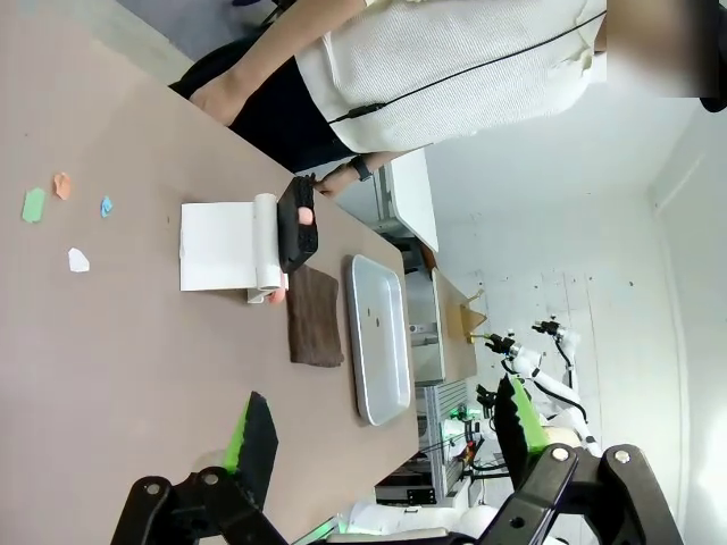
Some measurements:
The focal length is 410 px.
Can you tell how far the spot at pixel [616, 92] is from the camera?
~209.5 cm
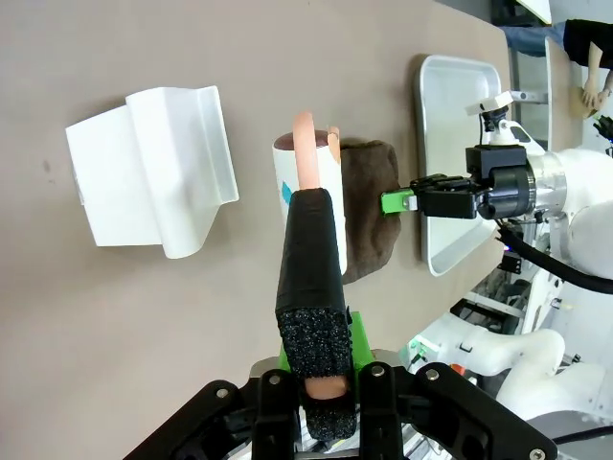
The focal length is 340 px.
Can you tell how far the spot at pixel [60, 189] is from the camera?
~22.1 cm
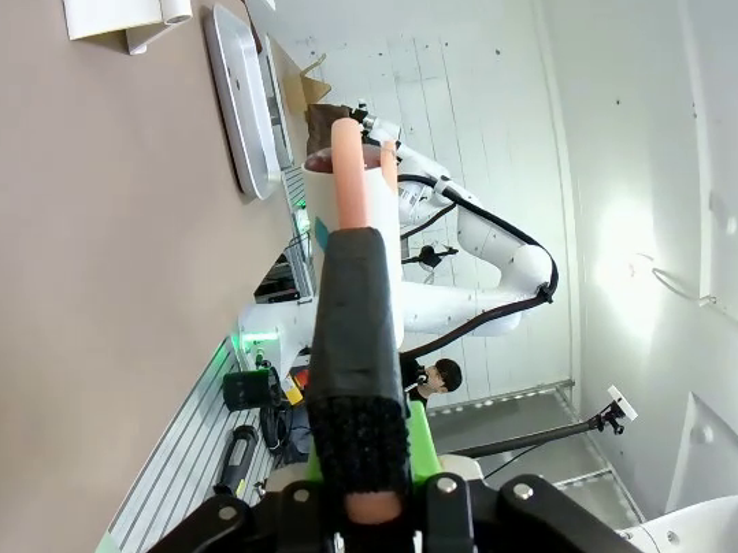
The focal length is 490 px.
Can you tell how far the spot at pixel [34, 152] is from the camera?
~28.0 cm
